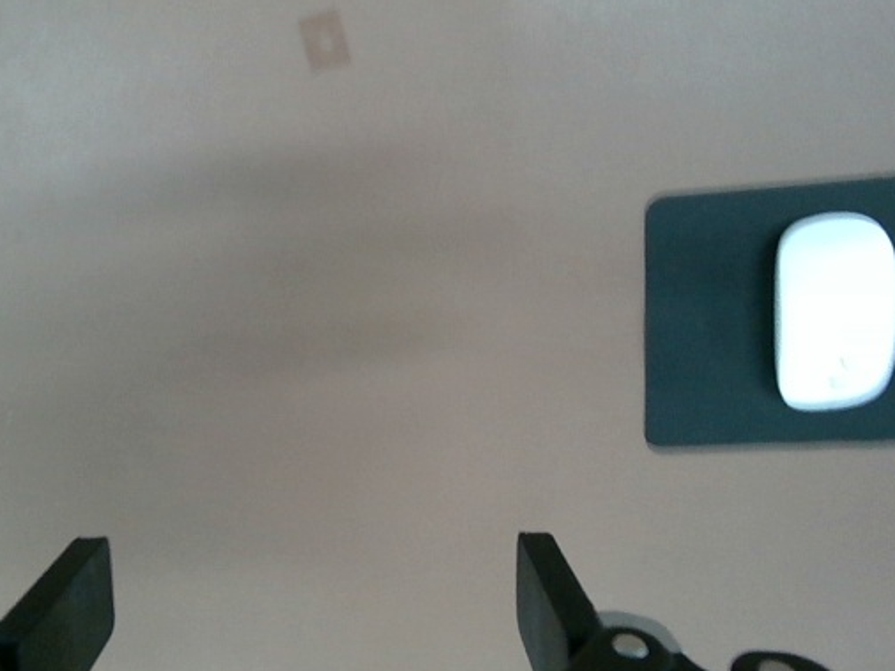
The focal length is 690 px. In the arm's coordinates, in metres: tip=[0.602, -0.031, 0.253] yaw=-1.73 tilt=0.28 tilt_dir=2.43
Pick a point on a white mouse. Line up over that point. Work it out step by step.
White mouse: pixel (837, 262)
Where the gripper would land: (409, 249)
Error right in the picture ≈ 0.232 m
Error up in the picture ≈ 0.002 m
Picture right, in the arm's axes = (cos(yaw), sin(yaw)) = (cos(-1.73), sin(-1.73)) = (-0.159, -0.987)
Picture up, in the arm's axes = (-sin(yaw), cos(yaw)) = (0.987, -0.159)
Move = error right · picture right + error up · picture up = 0.232 · (-0.159, -0.987) + 0.002 · (0.987, -0.159) = (-0.035, -0.229) m
New position = tip + move = (0.602, -0.031) + (-0.035, -0.229) = (0.567, -0.260) m
Length of the move = √((-0.035)² + (-0.229)²) = 0.232 m
Lined up before the move (within 0.02 m)? 0.232 ≥ 0.02, so no
